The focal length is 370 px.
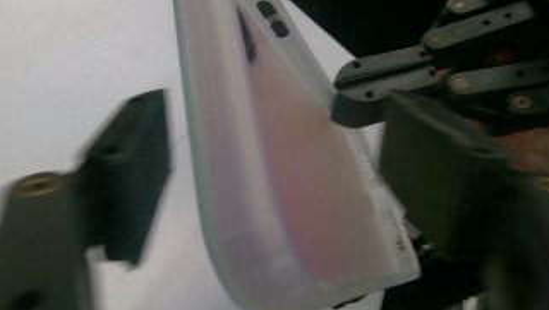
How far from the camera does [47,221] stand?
63 mm

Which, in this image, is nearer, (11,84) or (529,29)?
(529,29)

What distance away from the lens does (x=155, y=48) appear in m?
0.312

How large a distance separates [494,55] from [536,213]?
0.124m

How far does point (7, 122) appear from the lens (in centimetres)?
21.1

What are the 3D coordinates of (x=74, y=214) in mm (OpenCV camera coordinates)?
(-37, 11, 66)

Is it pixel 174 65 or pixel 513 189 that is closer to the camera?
pixel 513 189

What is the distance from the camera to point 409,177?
0.332 feet

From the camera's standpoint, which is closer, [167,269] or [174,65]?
[167,269]

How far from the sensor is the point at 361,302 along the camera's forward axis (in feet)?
0.971

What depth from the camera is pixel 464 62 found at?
163 millimetres

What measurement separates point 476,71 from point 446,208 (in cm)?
9.0

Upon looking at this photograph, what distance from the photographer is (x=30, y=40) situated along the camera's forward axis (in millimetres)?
247

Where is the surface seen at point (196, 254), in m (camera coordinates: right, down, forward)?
(-0.050, 0.064, 0.237)

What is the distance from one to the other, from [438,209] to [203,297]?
0.175 metres

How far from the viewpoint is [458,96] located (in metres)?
0.148

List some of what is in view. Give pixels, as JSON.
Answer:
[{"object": "case", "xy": [292, 166]}]

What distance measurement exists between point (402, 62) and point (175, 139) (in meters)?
0.177
